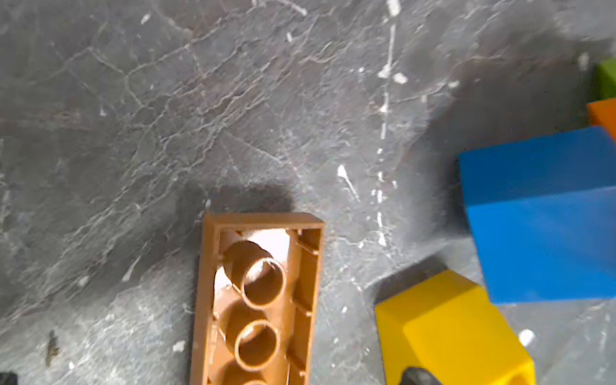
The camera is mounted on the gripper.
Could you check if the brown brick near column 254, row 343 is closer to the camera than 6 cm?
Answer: no
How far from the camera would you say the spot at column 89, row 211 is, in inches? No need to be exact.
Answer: 4 in
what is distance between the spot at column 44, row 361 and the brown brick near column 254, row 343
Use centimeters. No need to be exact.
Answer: 5 cm
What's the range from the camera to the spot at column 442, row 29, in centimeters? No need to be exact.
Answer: 15 cm
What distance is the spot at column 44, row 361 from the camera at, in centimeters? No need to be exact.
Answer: 11 cm
